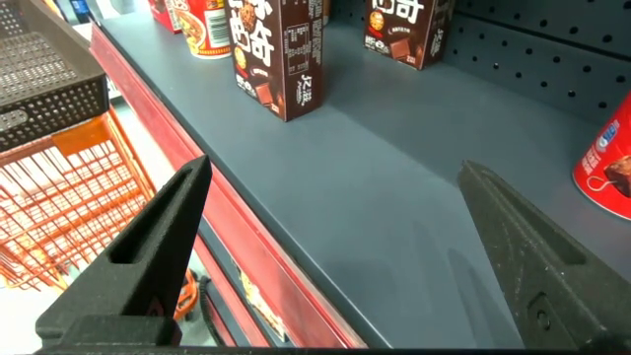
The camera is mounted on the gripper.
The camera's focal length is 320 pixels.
range to point 294,70: 29.0cm
point 170,205 depth: 9.4cm
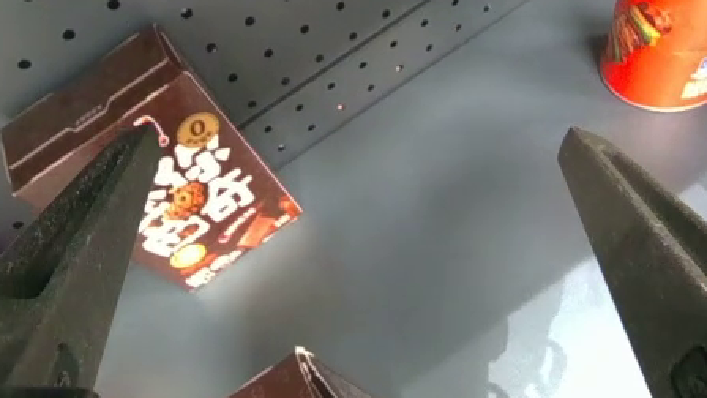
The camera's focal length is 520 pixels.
range to point 288,33: 29.6cm
point 540,82 depth: 35.0cm
